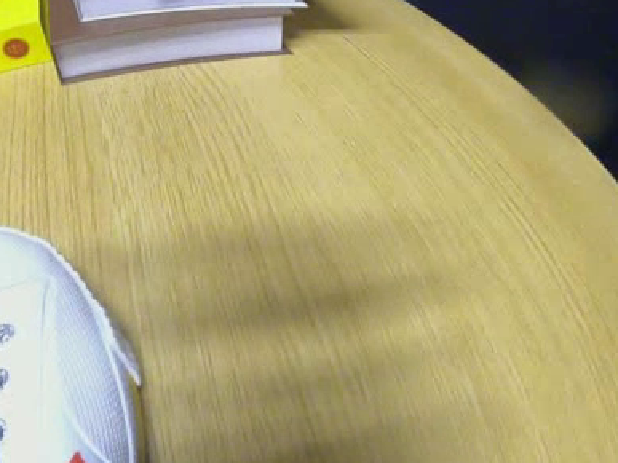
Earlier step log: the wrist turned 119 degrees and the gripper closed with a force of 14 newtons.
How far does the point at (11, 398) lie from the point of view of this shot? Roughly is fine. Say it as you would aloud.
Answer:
Five inches
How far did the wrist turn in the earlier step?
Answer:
119 degrees
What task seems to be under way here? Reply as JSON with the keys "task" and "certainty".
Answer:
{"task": "unclear, possibly handling or moving items on a tabletop", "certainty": "low"}
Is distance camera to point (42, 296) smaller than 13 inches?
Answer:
Yes
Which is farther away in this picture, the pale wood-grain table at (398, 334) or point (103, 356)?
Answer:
The pale wood-grain table at (398, 334)
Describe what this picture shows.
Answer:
A wooden table with a curved edge holds a small stack of books beside a bright yellow object at the top left, with a rounded white textured object partly in view at the lower left.
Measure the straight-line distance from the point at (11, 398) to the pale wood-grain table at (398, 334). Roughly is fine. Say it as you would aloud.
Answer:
Six inches
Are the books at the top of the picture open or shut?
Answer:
The books are shut and lying flat, one on top of the other.
